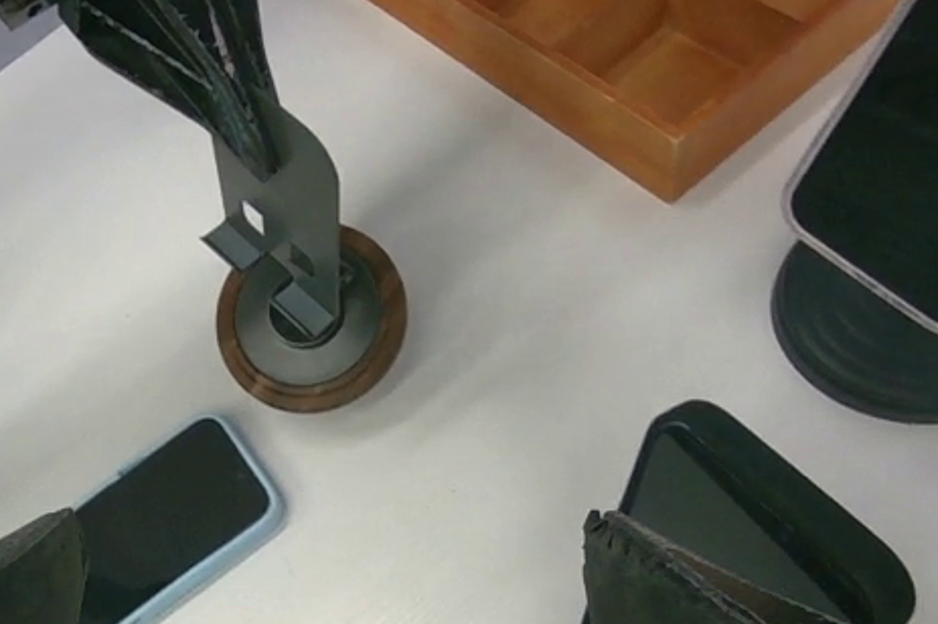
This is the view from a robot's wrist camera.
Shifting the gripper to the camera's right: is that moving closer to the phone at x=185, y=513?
No.

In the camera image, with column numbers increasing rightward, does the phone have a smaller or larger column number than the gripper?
Smaller.

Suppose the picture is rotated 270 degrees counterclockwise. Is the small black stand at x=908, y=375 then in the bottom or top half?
Bottom.

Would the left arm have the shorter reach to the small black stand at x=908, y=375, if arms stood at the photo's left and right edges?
No.

